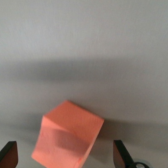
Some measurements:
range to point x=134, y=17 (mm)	177
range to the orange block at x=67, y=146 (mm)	171
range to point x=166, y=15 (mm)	167
